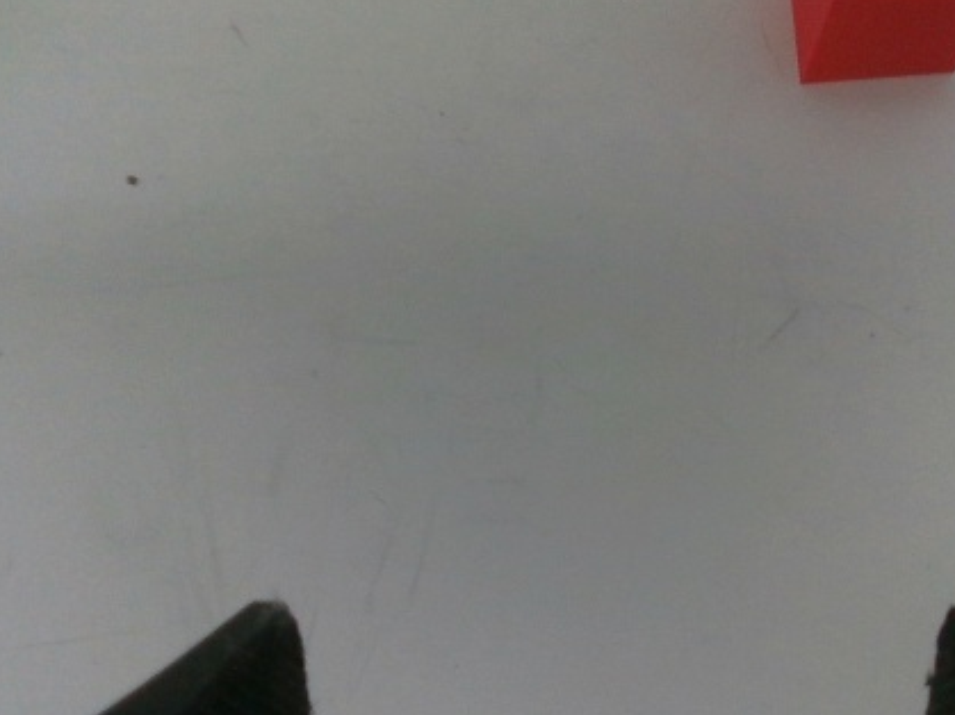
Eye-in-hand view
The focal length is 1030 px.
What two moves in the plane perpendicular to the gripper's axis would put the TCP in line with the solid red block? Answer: 82 millimeters to the right / 70 millimeters up
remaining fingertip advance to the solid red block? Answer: approx. 220 millimeters
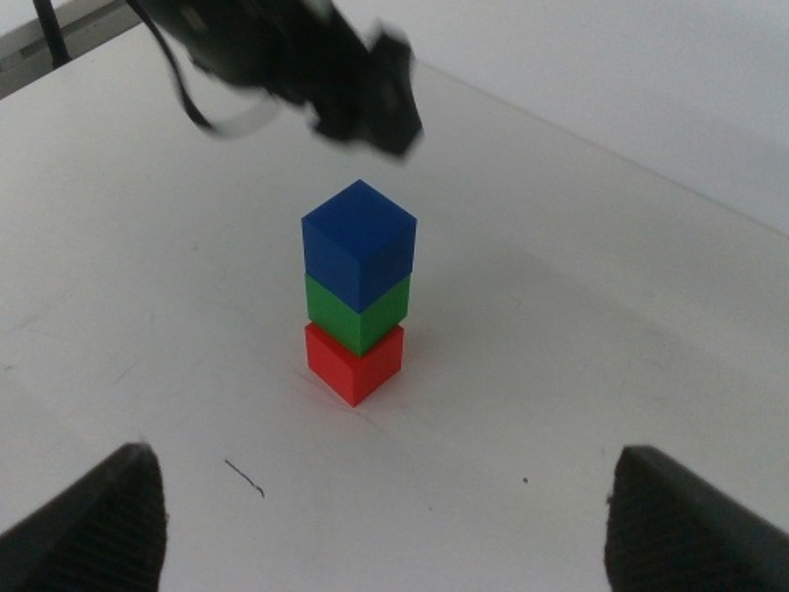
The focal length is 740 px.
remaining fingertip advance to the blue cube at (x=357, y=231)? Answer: approx. 324 millimeters
